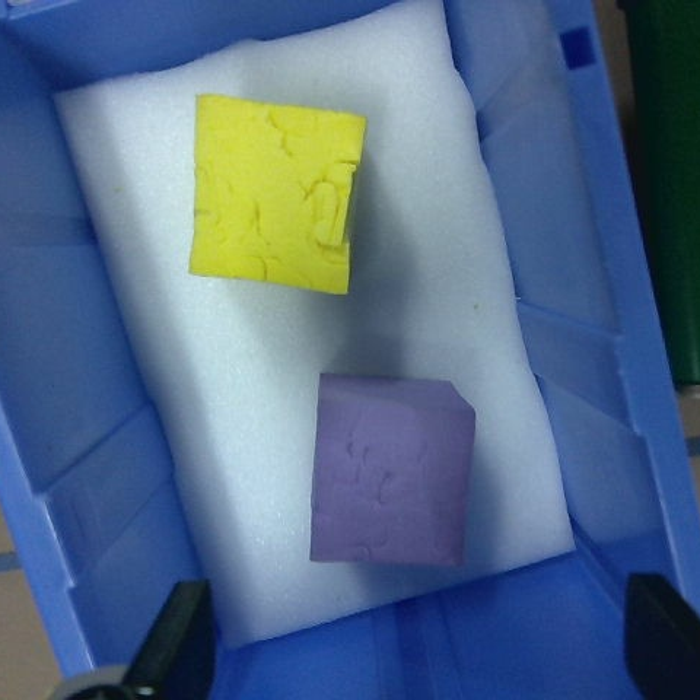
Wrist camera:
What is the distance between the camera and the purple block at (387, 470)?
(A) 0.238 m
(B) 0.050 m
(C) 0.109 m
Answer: (A)
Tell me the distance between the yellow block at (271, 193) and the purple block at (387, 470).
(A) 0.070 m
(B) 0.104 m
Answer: (B)
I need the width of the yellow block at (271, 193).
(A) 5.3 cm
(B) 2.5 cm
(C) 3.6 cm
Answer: (A)
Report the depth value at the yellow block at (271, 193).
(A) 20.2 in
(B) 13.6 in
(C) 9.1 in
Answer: (C)
